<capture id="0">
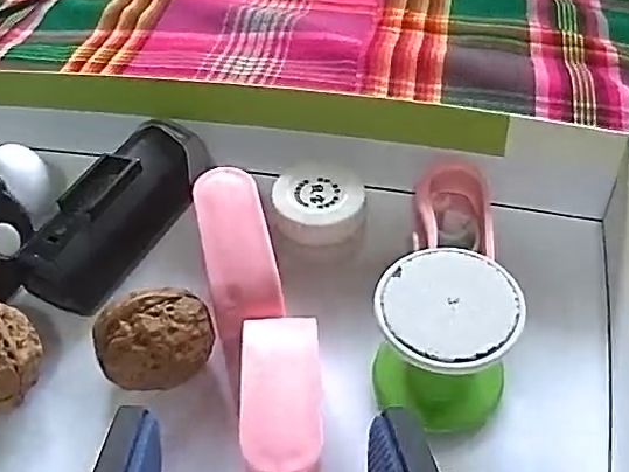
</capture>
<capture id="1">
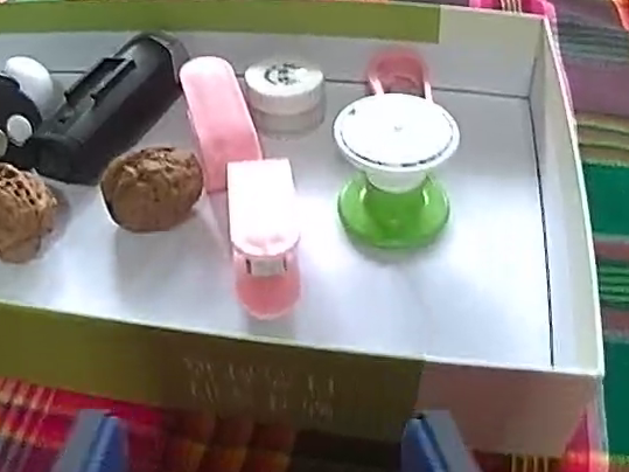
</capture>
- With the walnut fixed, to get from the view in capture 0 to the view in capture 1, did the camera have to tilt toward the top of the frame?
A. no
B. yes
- A
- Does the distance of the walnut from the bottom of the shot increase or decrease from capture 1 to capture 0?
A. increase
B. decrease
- B
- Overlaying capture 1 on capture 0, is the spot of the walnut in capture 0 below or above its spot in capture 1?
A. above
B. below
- B
